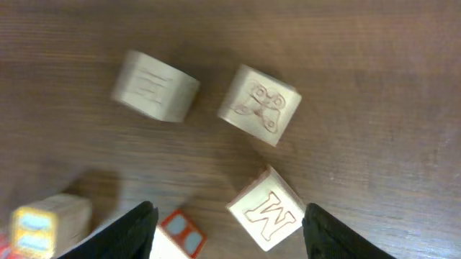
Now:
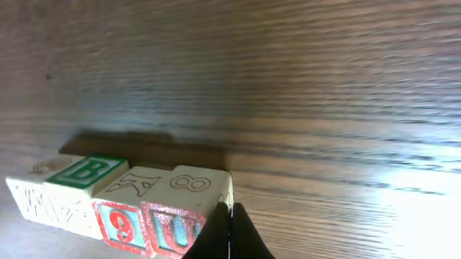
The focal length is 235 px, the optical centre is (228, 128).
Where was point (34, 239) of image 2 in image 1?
out of view
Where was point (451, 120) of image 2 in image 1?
out of view
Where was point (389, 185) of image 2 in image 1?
out of view
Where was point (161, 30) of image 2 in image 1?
out of view
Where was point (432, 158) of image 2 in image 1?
out of view
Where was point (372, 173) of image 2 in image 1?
out of view
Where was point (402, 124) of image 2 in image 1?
out of view
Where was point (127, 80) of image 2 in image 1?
out of view
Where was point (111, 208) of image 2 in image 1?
out of view
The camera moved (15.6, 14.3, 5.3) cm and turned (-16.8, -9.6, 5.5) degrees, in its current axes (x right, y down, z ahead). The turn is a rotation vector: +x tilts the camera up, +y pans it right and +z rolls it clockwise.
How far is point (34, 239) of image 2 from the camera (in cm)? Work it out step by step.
In image 1: out of view, so can't triangulate
Depth ≈ 21.2 cm
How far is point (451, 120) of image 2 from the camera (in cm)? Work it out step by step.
In image 1: out of view, so can't triangulate
Depth ≈ 7.9 cm
